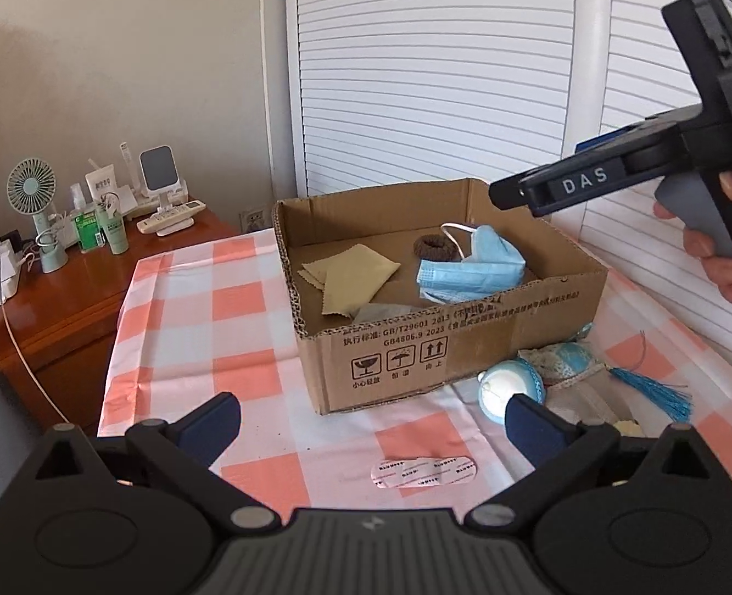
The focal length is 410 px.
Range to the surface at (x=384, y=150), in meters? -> 0.82
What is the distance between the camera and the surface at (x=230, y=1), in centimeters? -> 77
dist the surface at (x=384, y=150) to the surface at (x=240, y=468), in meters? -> 0.72
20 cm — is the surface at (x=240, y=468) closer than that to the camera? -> No
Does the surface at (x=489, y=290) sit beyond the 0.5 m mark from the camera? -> No
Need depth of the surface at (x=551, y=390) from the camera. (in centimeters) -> 27
